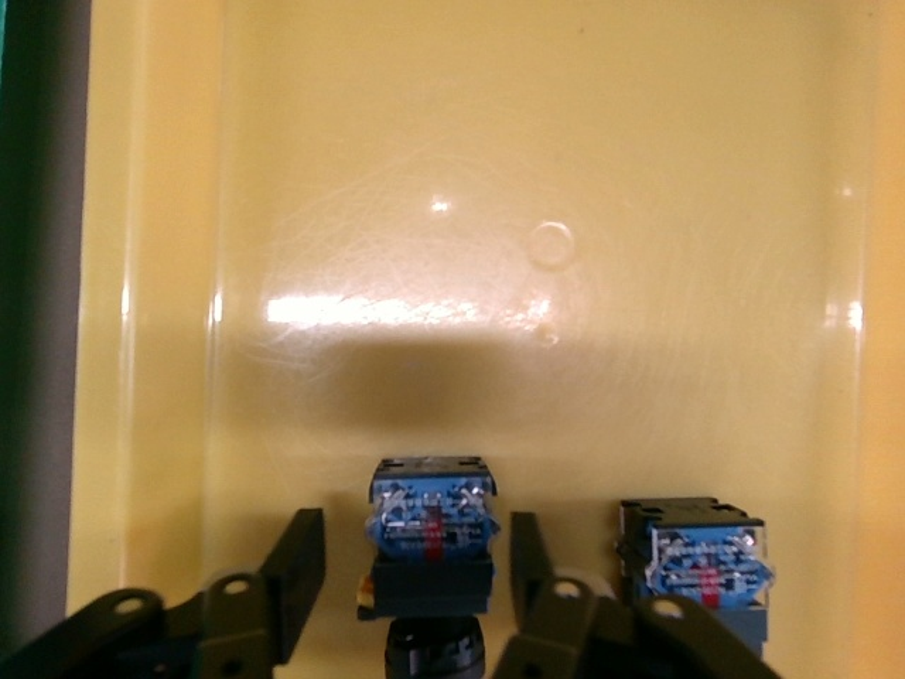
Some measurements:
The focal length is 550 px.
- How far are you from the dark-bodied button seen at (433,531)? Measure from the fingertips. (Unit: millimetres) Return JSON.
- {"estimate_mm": 17}
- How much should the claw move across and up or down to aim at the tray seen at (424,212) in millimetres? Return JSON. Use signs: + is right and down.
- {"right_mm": 1, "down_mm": -99}
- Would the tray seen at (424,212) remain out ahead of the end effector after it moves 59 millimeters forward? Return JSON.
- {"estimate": false}
